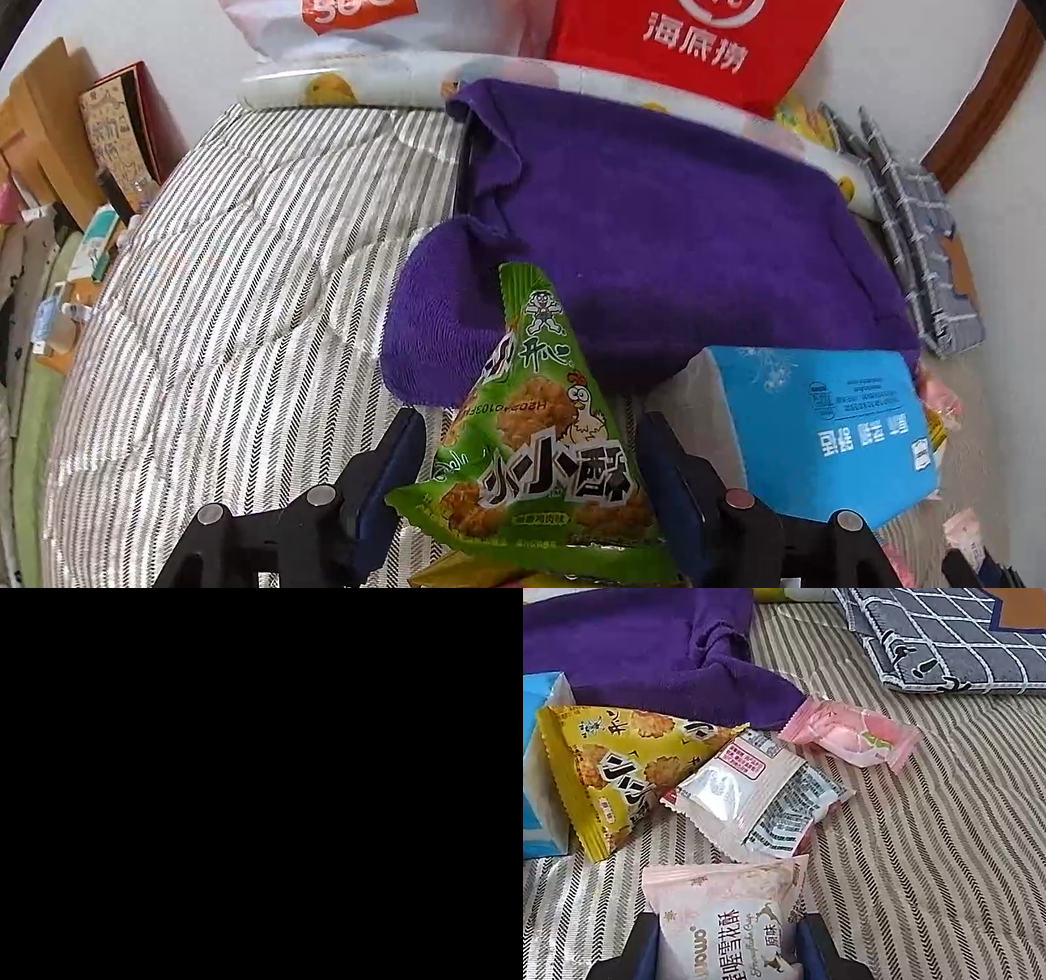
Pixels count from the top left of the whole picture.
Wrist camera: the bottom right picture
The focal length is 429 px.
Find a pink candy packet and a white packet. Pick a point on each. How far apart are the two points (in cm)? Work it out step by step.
Pink candy packet: at (846, 734), depth ≈ 21.1 cm
White packet: at (756, 800), depth ≈ 18.3 cm
Gap across the image ≈ 6.0 cm
Depth gap = 21.1 − 18.3 = 2.8 cm
Straight-line distance = √(gap across the image² + depth gap²) = √(6.0² + 2.8²) = 6.6 cm
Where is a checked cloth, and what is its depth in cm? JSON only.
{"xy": [944, 605], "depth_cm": 31.0}
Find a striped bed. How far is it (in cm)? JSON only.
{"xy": [1013, 890], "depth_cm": 16.4}
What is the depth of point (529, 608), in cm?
36.1
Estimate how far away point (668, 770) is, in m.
0.185
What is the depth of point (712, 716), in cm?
24.0
